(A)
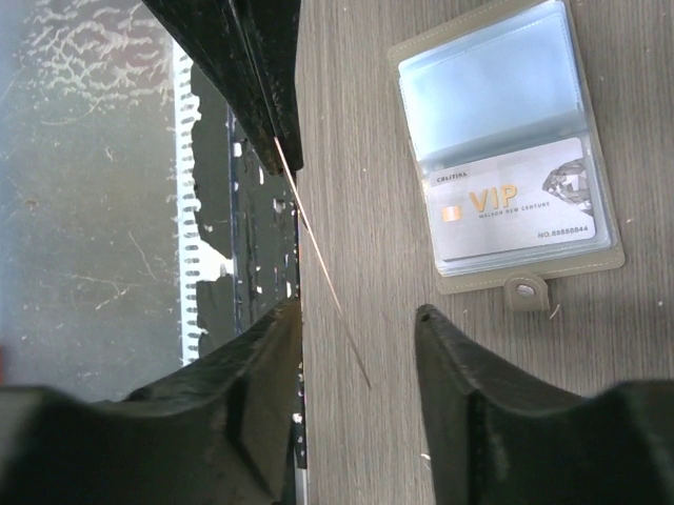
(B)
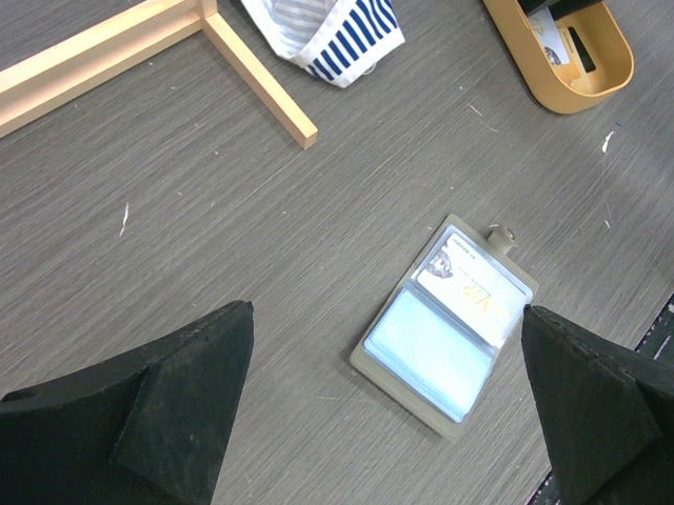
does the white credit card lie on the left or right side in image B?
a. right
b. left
a
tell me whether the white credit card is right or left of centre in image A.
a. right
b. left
a
